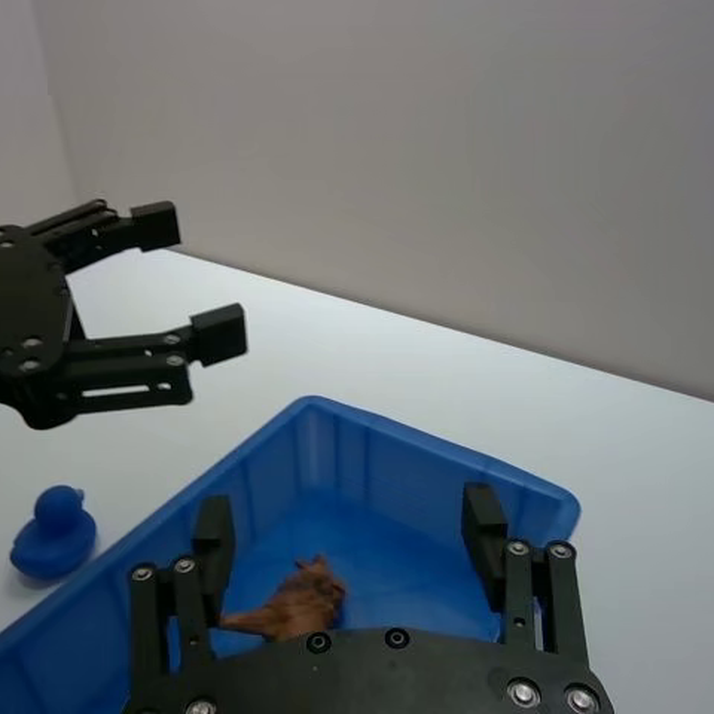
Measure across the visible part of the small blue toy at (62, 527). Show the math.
Real span: about 5.6 cm
Edges: (34, 580), (82, 493)
Apparent span = sqrt((82 - 34)^2 + (580 - 493)^2) = 99 px
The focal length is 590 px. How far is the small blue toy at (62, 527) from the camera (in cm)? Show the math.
Distance = focal length * real span / apparent span = 590 * 5.6 / 99 = 33.4 cm
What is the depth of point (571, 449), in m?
0.439
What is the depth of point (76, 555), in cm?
34.8
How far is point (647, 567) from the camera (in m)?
0.347
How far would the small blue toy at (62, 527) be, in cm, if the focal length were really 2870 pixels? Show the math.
Distance = focal length * real span / apparent span = 2870 * 5.6 / 99 = 162.3 cm
